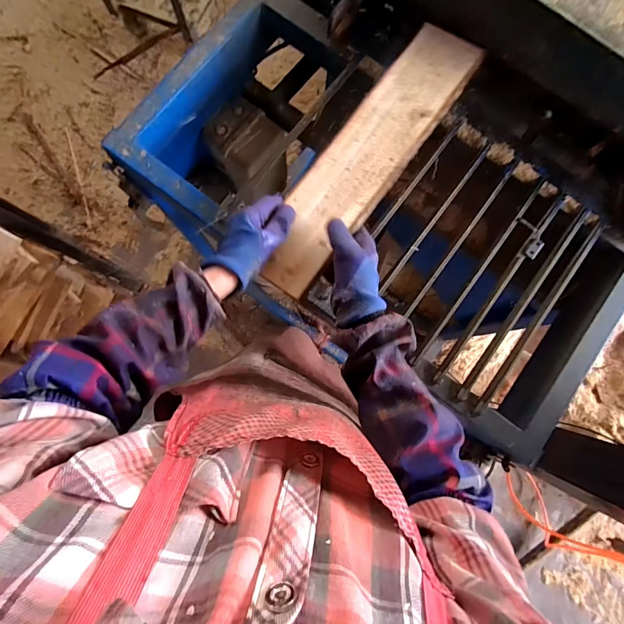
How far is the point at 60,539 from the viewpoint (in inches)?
6.20

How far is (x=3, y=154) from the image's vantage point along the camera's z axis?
5.153 feet

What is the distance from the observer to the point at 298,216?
494 mm

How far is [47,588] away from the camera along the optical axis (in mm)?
140

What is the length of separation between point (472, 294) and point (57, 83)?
201.3 cm

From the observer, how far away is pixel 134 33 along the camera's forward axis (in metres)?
1.65

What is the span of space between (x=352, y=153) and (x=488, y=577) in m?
0.50

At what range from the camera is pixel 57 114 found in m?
1.57

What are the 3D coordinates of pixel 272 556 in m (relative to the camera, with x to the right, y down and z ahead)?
(-0.021, 0.129, 0.188)

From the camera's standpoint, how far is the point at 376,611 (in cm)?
18.4

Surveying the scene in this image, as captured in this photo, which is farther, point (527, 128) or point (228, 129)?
point (228, 129)

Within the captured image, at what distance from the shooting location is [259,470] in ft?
0.80

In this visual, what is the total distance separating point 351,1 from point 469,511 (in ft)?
2.59

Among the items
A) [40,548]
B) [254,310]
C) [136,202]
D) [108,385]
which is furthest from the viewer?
[254,310]

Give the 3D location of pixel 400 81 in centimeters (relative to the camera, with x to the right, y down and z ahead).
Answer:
(13.9, -36.2, 55.5)

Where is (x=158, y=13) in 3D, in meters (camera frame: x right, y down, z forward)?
(-0.637, -1.239, 1.471)

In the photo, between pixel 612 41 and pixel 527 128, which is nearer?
pixel 612 41

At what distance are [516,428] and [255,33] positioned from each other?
0.85 m

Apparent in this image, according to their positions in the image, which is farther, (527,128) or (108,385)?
(527,128)

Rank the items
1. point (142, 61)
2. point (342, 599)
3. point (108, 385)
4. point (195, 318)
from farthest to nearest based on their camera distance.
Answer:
point (142, 61) → point (195, 318) → point (108, 385) → point (342, 599)

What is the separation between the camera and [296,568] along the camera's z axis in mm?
184

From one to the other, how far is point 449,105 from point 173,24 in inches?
61.21

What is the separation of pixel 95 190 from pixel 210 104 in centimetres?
105.9
